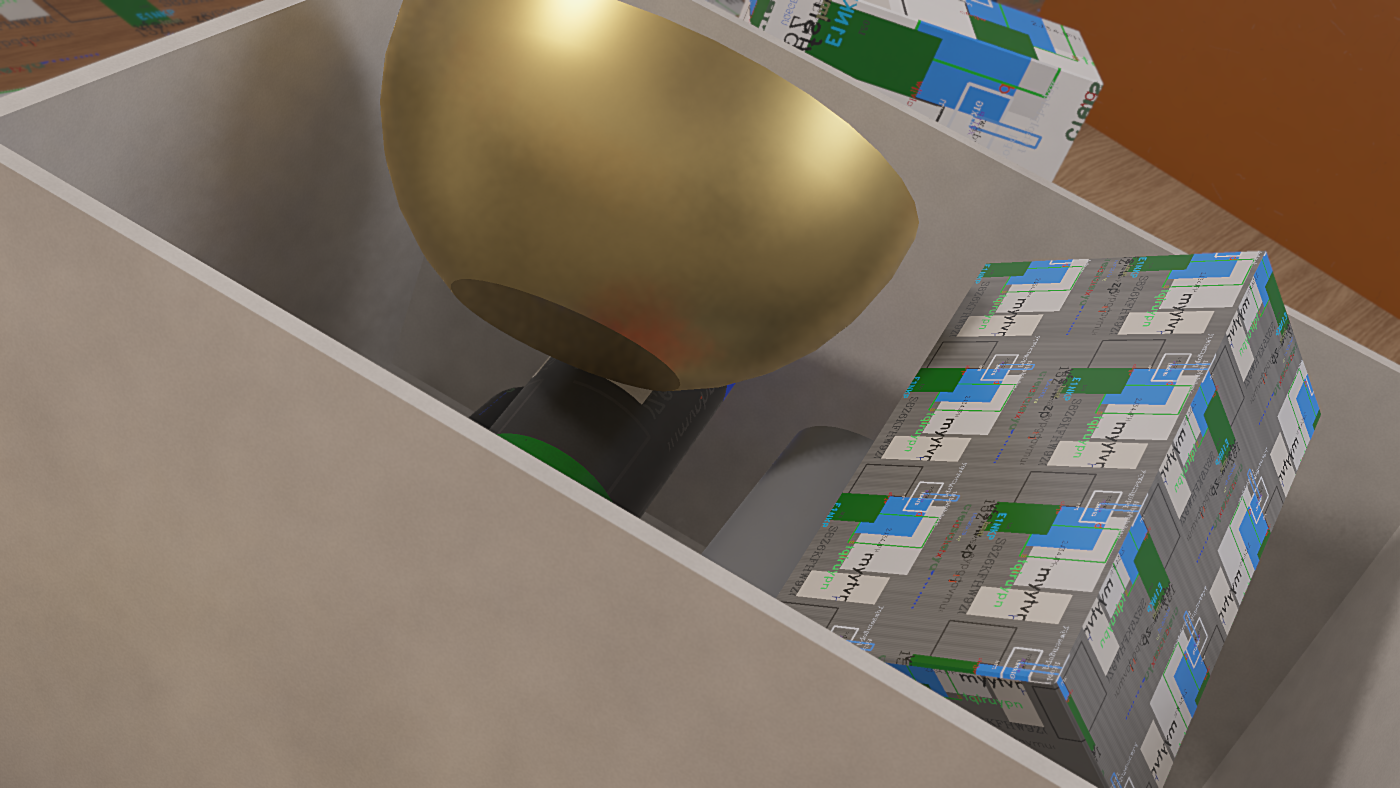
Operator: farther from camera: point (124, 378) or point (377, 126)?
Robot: Point (377, 126)
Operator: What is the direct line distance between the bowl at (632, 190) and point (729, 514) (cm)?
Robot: ~28.3 centimeters
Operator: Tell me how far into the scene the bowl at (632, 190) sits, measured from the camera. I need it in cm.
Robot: ~48.0 centimeters
